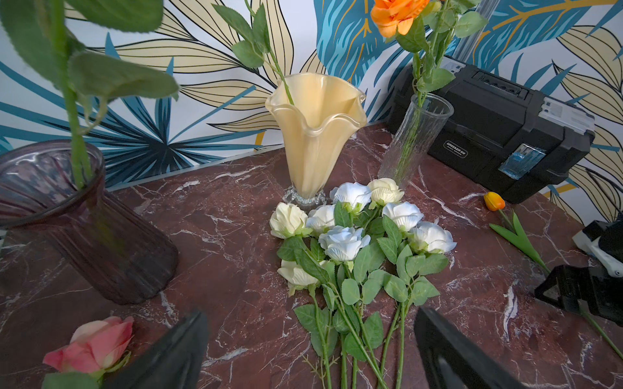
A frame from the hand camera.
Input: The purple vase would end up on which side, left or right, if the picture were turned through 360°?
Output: left
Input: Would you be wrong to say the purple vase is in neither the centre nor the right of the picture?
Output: no
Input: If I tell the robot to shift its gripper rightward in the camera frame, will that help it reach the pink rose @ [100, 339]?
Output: no
